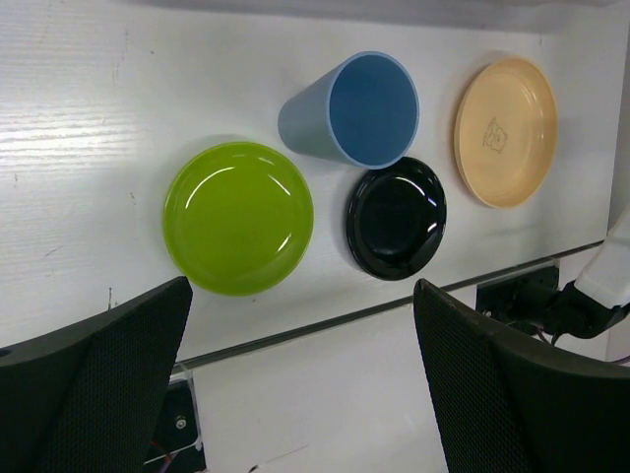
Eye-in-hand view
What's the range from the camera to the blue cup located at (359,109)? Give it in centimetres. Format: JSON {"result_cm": 36.1}
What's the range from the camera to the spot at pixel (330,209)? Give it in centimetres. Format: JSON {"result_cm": 43.7}
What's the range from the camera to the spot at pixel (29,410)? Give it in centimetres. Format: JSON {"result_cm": 6.6}
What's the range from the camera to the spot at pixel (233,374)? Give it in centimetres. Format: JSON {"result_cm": 41.1}
